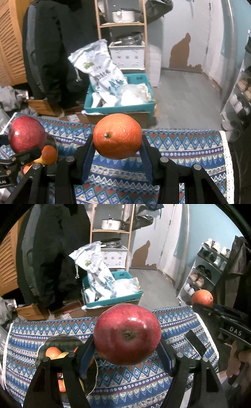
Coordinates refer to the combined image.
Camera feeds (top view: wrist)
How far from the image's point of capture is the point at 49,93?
59.3 cm

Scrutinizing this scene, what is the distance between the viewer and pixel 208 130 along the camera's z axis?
1.192 ft

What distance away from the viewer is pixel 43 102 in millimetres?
838

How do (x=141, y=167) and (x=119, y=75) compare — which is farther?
(x=119, y=75)

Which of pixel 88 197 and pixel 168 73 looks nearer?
pixel 88 197

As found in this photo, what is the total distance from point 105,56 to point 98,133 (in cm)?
58.5

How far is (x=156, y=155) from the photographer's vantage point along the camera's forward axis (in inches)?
3.13

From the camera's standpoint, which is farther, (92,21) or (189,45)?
(189,45)

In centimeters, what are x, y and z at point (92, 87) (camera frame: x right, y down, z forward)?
(-17.2, -8.1, 59.4)

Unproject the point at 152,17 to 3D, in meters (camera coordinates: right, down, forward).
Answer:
(0.193, -0.564, 0.614)

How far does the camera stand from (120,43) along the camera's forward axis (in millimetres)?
745

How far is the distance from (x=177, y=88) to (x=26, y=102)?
1639 millimetres

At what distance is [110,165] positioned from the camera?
328 millimetres

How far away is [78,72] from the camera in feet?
1.751

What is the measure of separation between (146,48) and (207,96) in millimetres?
981

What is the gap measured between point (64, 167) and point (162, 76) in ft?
4.989

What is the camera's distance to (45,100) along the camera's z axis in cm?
81.6
